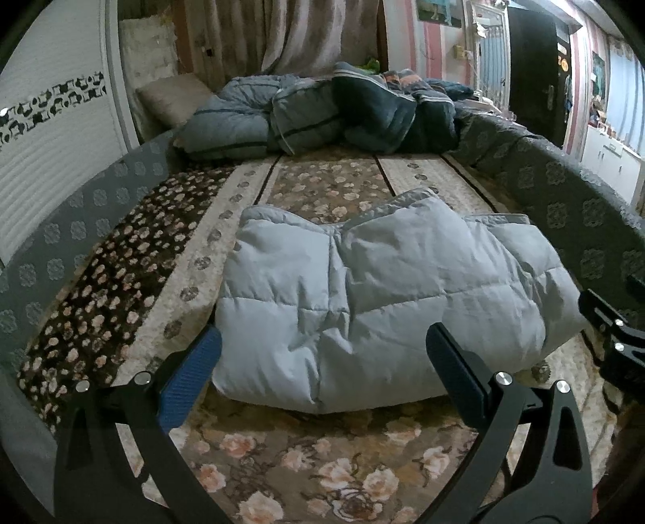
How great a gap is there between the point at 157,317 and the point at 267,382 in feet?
1.219

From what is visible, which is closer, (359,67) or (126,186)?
(126,186)

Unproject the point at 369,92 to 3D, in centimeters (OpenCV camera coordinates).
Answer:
(20.5, -70.7, 85.6)

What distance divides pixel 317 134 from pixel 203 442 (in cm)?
116.9

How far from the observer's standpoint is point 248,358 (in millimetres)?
242

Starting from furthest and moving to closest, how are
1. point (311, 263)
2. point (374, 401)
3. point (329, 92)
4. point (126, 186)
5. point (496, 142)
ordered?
1. point (329, 92)
2. point (126, 186)
3. point (496, 142)
4. point (311, 263)
5. point (374, 401)

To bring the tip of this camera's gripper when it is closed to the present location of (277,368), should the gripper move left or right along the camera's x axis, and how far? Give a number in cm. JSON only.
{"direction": "left", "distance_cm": 4.5}

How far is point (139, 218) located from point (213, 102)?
0.759m

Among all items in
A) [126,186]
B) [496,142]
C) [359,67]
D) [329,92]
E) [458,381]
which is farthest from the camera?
[359,67]

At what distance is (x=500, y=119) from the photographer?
2.353ft

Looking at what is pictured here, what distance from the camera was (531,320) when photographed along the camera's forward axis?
22.4 centimetres

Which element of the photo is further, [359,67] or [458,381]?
[359,67]

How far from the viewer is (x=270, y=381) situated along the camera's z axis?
0.234 meters

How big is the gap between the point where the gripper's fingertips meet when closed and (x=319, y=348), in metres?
0.136

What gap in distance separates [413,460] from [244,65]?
2409 millimetres

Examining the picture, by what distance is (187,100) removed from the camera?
137.4 cm

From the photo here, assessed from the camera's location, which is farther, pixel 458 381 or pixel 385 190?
pixel 385 190

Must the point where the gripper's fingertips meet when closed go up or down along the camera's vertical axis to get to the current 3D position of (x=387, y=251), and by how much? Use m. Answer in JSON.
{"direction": "up", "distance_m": 0.048}

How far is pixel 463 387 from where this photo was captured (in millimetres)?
70

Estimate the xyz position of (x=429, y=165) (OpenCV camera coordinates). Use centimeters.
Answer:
(43.7, -38.8, 88.0)

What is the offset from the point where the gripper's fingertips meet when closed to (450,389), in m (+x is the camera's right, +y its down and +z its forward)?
(0.051, 0.015, -0.053)

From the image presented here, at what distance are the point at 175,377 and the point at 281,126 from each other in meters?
1.200

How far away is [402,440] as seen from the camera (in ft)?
0.761

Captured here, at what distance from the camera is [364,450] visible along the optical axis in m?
0.229

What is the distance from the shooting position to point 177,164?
1.162 m

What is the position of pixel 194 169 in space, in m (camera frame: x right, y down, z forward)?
(-0.676, -0.498, 1.151)

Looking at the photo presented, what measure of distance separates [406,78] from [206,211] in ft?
4.505
